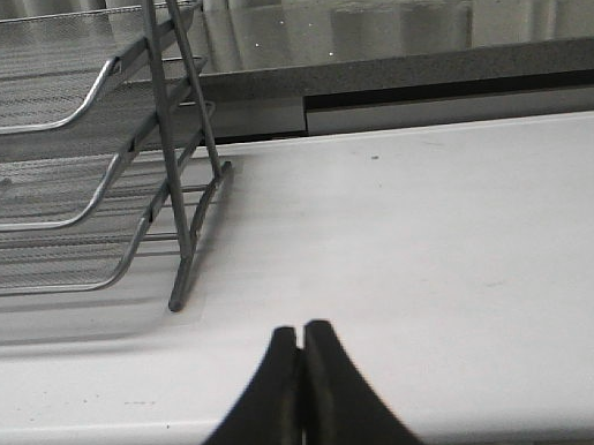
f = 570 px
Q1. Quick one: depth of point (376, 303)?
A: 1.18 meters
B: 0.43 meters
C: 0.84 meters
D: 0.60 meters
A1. B

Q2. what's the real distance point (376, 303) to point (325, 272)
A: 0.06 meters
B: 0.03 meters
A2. A

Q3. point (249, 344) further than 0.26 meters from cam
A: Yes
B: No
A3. A

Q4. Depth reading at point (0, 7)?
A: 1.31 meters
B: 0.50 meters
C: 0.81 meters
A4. A

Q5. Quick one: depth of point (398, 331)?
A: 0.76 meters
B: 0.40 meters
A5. B

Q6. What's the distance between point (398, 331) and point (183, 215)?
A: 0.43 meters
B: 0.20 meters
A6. B

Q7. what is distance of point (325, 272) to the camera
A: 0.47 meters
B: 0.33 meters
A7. A

